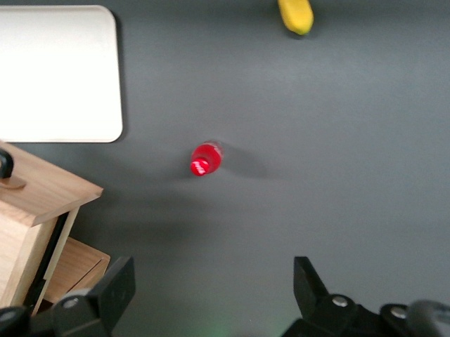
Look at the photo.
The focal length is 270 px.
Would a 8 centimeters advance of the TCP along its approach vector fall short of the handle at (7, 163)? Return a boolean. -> True
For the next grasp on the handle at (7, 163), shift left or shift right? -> Looks like left.
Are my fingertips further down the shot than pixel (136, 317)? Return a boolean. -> False.
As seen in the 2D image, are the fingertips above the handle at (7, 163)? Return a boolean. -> False.
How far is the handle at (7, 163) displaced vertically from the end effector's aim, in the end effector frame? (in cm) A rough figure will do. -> 4 centimeters up in the wrist view.
